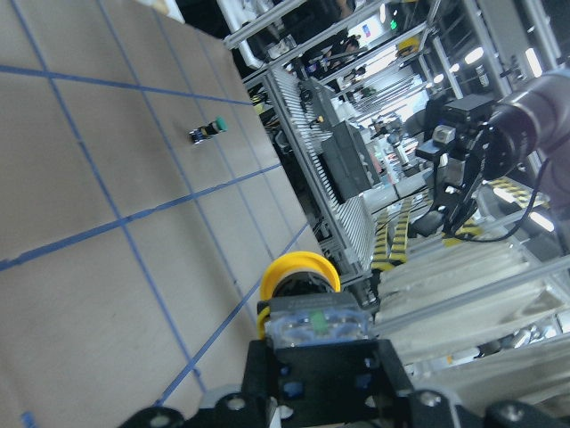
1. is the point at (x=281, y=101) closer than 80 centimeters to the camera
(yes/no)
No
2. Nearer to camera: the point at (x=260, y=209), or the point at (x=156, y=127)?
point at (x=156, y=127)
3. Of the point at (x=242, y=121) and the point at (x=94, y=150), which is a longer way from the camera?
point at (x=242, y=121)
4. depth of the point at (x=62, y=211)
(in centimetres)
52.8
